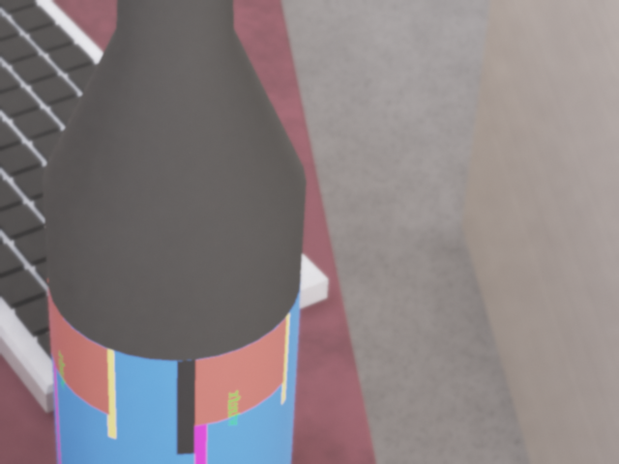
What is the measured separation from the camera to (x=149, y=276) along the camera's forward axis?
0.52m

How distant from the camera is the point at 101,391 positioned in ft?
1.83

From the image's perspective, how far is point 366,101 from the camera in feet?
7.05

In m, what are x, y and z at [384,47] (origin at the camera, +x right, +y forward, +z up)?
(0.088, 2.234, 0.216)

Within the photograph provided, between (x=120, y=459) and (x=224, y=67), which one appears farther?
(x=120, y=459)

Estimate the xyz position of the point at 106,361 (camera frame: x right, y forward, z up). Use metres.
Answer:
(-0.058, 0.548, -0.037)

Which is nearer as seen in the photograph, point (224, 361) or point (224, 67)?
point (224, 67)

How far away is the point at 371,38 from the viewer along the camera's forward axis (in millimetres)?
2249

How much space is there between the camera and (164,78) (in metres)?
0.51

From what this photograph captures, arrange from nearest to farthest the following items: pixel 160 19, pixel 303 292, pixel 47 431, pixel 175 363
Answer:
1. pixel 160 19
2. pixel 175 363
3. pixel 47 431
4. pixel 303 292

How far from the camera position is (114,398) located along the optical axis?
1.827ft

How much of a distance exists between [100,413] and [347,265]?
4.489 ft

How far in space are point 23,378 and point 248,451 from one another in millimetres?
188

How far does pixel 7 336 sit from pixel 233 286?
0.24 m

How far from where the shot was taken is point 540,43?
1.63 m

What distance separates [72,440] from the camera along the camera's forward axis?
0.58 m

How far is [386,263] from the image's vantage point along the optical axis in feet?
6.34

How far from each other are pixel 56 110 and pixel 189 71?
1.184 feet

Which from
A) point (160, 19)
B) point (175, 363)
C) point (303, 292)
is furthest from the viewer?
point (303, 292)

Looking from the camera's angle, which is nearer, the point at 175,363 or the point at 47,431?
the point at 175,363

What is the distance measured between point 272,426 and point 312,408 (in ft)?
0.53

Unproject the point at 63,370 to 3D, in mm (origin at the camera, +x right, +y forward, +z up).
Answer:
(-74, 569, -42)

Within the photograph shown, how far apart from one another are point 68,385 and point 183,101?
0.11 m
